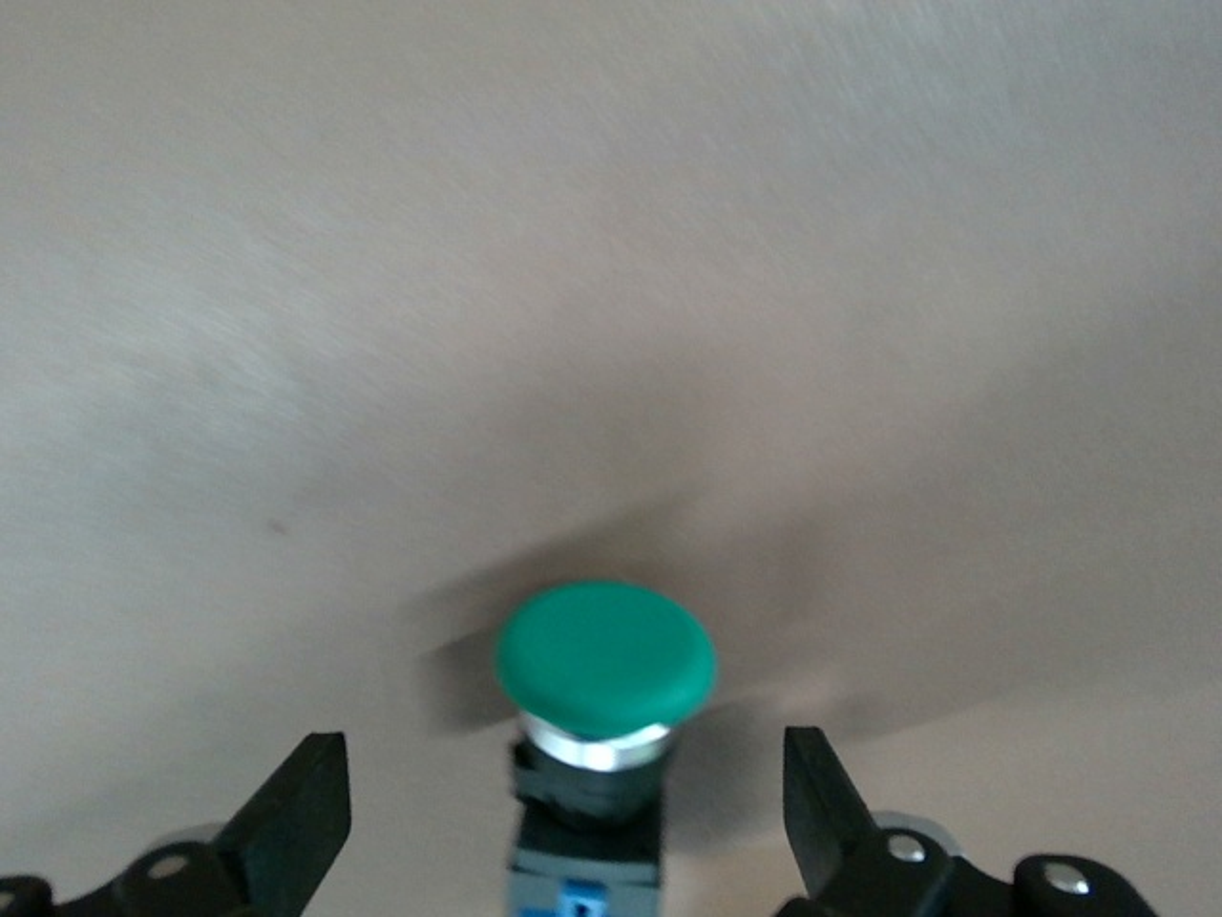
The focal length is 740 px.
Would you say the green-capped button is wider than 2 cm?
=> Yes.
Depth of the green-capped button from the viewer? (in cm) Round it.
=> 13 cm.
